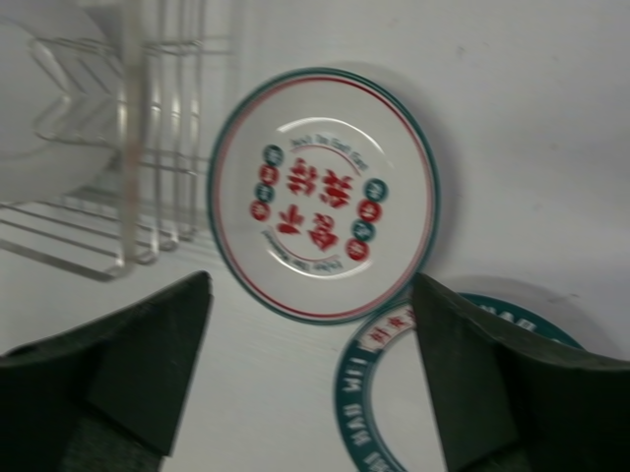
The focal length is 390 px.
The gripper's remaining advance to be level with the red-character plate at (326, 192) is 148 millimetres.
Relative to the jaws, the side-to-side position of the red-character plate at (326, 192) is 7 millimetres to the right.
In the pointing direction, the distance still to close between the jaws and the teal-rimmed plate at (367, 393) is 22 millimetres.
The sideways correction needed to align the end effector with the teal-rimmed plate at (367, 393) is 42 millimetres to the right.
